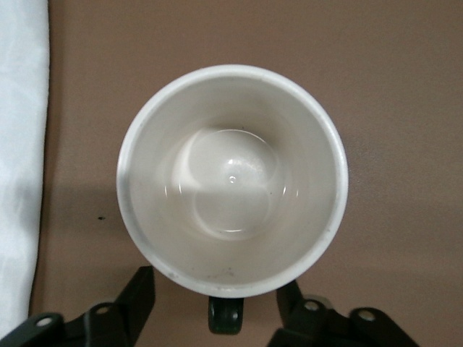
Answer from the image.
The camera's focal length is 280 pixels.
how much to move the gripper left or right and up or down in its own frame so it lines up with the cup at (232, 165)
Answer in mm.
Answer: Right by 11 mm and up by 61 mm
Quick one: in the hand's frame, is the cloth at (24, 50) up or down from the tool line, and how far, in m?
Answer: Up by 0.147 m
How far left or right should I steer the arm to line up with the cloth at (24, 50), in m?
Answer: Left by 0.144 m
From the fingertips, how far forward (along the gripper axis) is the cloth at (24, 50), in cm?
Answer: 6.2 cm
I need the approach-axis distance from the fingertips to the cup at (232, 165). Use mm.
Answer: 43 mm
